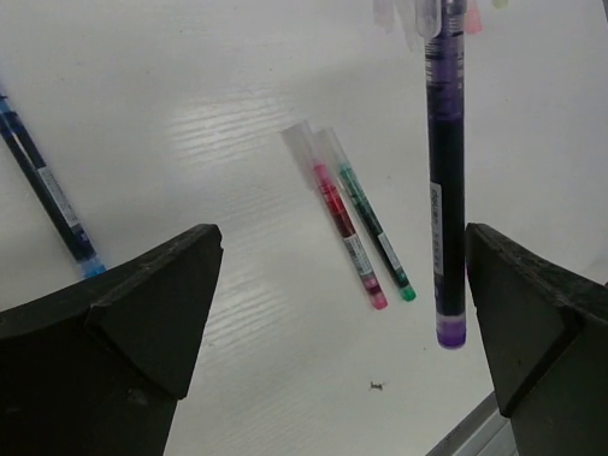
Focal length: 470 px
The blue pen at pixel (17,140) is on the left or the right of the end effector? Left.
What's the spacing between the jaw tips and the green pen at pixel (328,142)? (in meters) Approximately 0.178m.
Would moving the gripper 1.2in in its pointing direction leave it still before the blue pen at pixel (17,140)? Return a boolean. True
